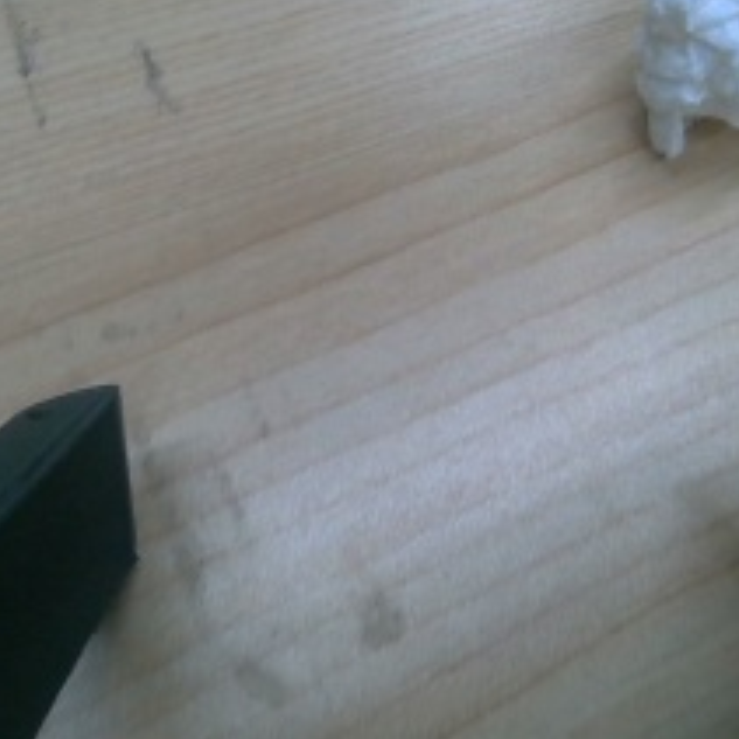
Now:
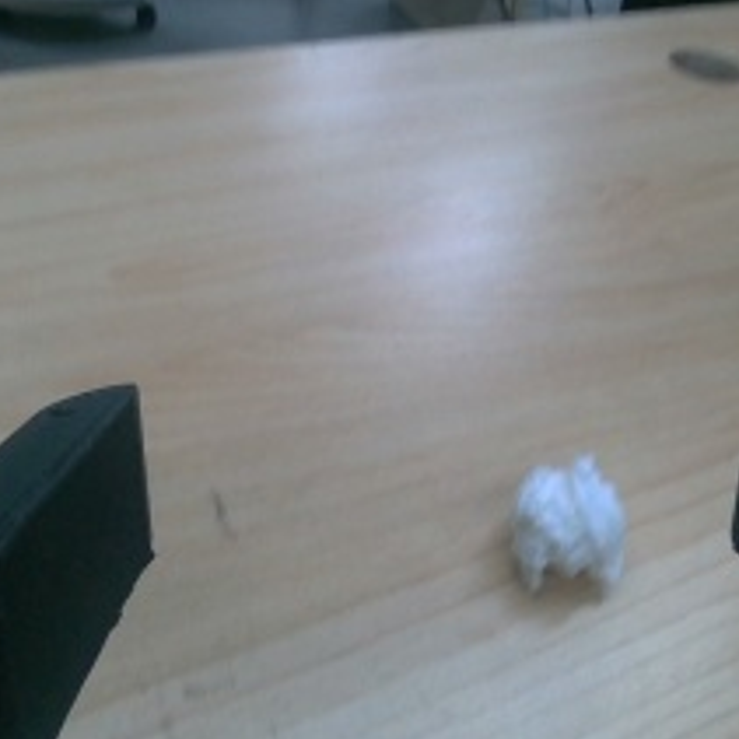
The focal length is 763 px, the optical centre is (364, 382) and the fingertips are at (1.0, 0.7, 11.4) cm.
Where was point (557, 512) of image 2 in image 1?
out of view
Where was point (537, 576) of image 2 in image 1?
[680, 131]
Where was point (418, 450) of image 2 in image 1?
out of view
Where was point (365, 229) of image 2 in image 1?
out of view
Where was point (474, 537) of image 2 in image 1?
[571, 89]
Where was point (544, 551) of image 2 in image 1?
[703, 73]
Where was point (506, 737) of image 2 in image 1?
[629, 378]
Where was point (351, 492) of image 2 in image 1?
[369, 33]
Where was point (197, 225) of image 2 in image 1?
out of view
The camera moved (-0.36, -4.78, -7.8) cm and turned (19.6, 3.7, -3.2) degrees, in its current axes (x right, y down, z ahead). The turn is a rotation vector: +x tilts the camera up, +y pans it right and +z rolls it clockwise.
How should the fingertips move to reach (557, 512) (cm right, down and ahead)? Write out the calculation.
In image 1: out of view, so can't triangulate
Estimated depth ≈ 20.1 cm
Right of the camera = (x - centre x) × depth / focal length = (557 - 364) × 20.1 / 763 = 5.1 cm
Down from the camera = (y - centre y) × depth / focal length = (512 - 382) × 20.1 / 763 = 3.4 cm
Offset = (right, down, depth) - fingertips = (5.1, 3.4, 20.1) - (1.0, 0.7, 11.4) = (4.1, 2.7, 8.7) cm
Between the fingers? no
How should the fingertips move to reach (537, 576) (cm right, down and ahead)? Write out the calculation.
In image 1: (680, 131)
Lens distortion: small
Without the rotation = (680, 131) rotated by (-19.6, -3.7, 3.2) degrees = (616, 418)
Parallax in y = 418 - 576 = -158 px
Pixels from centre = 418 - 382 = 36 px
Depth = (focal length × move down - pixels from centre × move ahead) / parallax = (763 × (-4.78) - 36 × (-7.8)) / (-158) = (-3647.14 - (-280.8)) / (-158) = -3366.34 / (-158) = 21.3 cm
Right of the camera = (x - centre x) × depth / focal length = (537 - 364) × 21.3 / 763 = 4.8 cm
Down from the camera = (y - centre y) × depth / focal length = (576 - 382) × 21.3 / 763 = 5.4 cm
Offset = (right, down, depth) - fingertips = (4.8, 5.4, 21.3) - (1.0, 0.7, 11.4) = (3.8, 4.7, 9.9) cm
Between the fingers? no
